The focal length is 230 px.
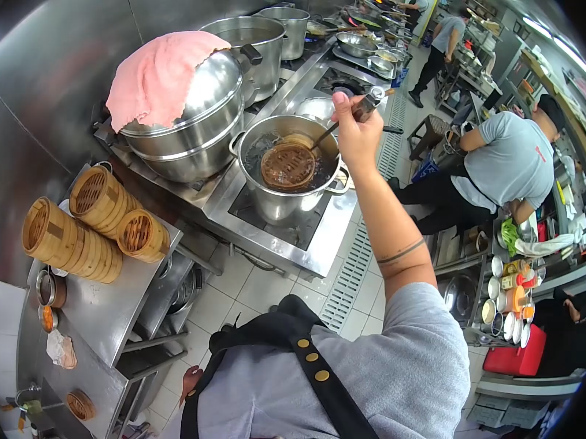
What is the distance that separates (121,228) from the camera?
0.556 m

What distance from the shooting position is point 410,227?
36.6 centimetres

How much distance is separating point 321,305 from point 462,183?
1.190 m

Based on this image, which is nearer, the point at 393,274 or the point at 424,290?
the point at 424,290

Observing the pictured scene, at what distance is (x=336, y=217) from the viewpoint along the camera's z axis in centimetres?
81.9

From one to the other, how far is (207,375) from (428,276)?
40.5 cm

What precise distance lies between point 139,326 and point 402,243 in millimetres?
1235

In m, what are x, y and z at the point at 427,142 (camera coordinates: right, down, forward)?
(1.315, -0.736, 1.814)

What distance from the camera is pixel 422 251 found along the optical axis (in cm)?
35.8

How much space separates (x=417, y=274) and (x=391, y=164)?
187.9cm

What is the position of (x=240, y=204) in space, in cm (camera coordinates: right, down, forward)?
(-18.4, -5.3, 78.5)

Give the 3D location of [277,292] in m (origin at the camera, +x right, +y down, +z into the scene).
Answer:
(-0.100, 0.494, 1.468)

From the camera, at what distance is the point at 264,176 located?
1.903ft

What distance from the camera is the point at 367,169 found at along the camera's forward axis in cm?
35.2

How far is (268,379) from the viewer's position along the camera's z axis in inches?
8.67

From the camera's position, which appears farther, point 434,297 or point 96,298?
point 96,298

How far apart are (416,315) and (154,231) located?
25.48 inches

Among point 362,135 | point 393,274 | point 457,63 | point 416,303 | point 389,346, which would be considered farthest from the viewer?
point 457,63

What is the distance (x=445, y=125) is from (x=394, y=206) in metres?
2.061

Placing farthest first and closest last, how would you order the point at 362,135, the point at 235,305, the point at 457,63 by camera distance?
the point at 457,63 > the point at 235,305 > the point at 362,135

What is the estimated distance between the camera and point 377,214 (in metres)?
0.373

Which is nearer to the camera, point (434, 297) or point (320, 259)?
point (434, 297)

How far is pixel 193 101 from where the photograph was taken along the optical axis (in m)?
0.483
